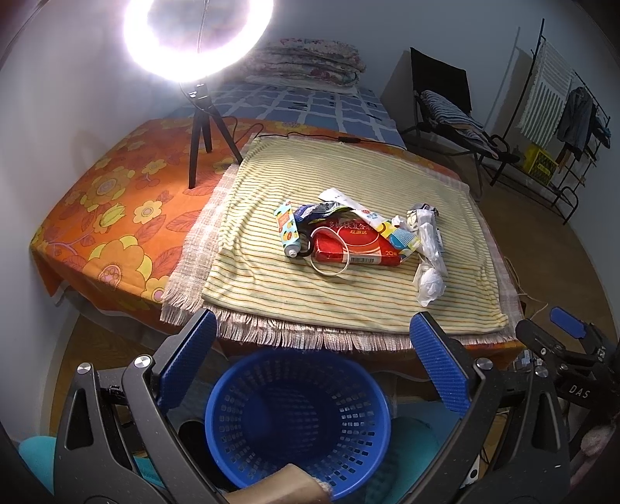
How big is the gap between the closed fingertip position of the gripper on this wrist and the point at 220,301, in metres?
0.196

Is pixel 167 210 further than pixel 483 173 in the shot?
No

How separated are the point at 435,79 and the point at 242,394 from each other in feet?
6.597

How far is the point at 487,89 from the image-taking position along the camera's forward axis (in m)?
1.315

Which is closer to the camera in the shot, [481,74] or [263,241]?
[263,241]

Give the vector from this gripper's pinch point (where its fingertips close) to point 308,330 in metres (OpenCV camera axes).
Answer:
(-0.003, 0.071, 0.154)

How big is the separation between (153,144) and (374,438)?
85.9 cm

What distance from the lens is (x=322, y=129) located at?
69.8 cm

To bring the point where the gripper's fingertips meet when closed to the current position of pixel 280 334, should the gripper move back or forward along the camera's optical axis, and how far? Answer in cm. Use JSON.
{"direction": "forward", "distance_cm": 14.6}

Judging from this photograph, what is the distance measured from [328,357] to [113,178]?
0.632m

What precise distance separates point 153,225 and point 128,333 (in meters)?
0.388

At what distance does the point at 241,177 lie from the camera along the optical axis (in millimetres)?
448

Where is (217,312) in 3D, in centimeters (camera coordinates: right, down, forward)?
(-12.0, 8.6, 28.2)

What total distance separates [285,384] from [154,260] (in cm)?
36.6

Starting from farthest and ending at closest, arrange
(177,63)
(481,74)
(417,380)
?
(481,74) > (417,380) > (177,63)

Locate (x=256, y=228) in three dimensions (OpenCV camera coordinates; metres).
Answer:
(-0.085, -0.026, 0.370)

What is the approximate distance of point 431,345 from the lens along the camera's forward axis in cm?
9.0

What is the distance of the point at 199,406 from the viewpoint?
0.419m

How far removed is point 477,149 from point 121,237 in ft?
4.799

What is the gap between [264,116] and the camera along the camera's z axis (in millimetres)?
783

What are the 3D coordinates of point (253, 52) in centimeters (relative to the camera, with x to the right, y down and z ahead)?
(-33.1, -110.6, 101.5)

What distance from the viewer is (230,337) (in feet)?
0.876

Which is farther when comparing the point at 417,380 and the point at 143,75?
the point at 143,75

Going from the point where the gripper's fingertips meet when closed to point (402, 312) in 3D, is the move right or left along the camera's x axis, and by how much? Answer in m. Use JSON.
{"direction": "right", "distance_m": 0.132}

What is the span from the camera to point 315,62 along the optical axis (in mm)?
1077

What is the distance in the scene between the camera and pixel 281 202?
41.8cm

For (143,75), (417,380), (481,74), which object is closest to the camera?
(417,380)
